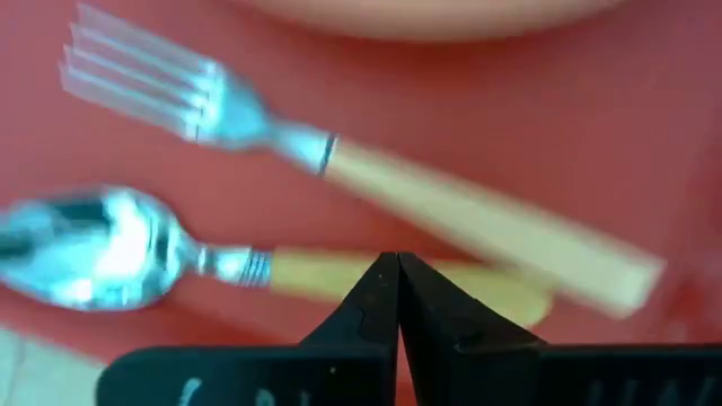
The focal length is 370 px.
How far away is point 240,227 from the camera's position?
15.6 cm

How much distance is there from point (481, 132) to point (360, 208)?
60 millimetres

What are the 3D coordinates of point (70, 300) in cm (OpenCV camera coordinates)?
(-12.5, 4.0, 15.3)

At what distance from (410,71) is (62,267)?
16.3cm

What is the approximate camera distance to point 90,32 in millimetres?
154

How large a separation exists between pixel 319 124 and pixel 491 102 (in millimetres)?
70

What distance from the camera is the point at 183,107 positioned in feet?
0.504

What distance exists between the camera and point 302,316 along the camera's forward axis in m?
0.156

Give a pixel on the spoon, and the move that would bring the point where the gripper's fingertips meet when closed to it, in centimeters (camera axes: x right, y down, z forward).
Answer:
(169, 254), offset (-9.1, 0.1, 4.1)

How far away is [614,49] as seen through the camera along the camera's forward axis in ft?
0.462

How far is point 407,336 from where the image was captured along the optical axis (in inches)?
3.48

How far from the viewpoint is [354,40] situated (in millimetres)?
146

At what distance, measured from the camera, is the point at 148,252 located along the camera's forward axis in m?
0.149

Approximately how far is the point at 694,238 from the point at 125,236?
0.770 ft

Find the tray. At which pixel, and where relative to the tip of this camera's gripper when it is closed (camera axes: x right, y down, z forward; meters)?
(632, 124), offset (0.096, -0.051, 0.033)

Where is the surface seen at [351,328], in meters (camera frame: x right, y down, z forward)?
(-0.002, 0.020, 0.061)
